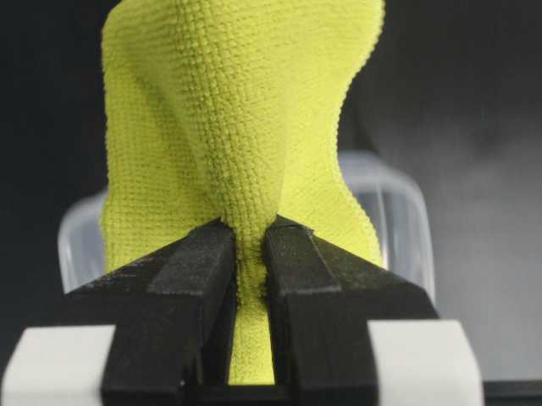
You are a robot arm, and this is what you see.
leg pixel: Not in view.
the spot at (384,243) depth (from camera) (inches): 14.2
pixel of the container: (389,203)
the spot at (43,51) range from camera (inches): 12.7
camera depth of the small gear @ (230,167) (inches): No small gear visible.
